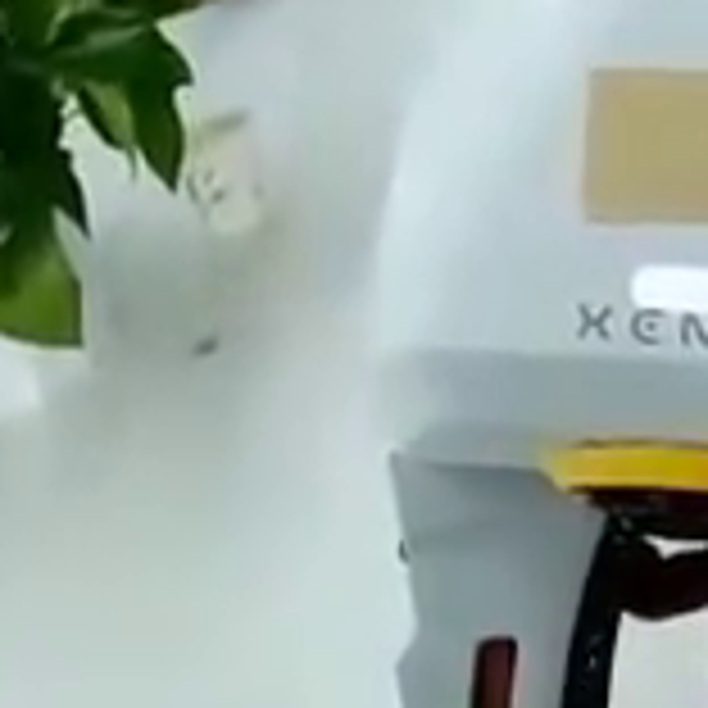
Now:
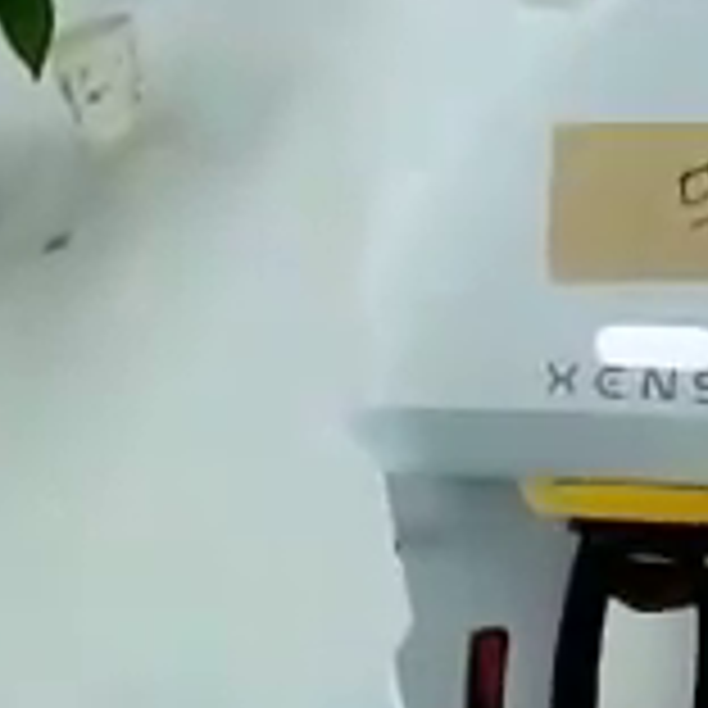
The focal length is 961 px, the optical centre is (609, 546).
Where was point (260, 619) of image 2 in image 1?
out of view
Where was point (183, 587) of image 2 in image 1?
[392, 687]
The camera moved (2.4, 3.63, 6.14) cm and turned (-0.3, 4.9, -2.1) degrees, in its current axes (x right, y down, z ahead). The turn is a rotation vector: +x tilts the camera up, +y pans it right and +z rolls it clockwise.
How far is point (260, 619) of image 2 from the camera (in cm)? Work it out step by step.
Match in image 1: out of view, so can't triangulate
Depth by eye: about 29.0 cm
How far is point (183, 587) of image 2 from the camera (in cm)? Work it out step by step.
Match in image 1: (392, 687)
Lens distortion: too large to triangulate
Depth by eye: about 29.9 cm
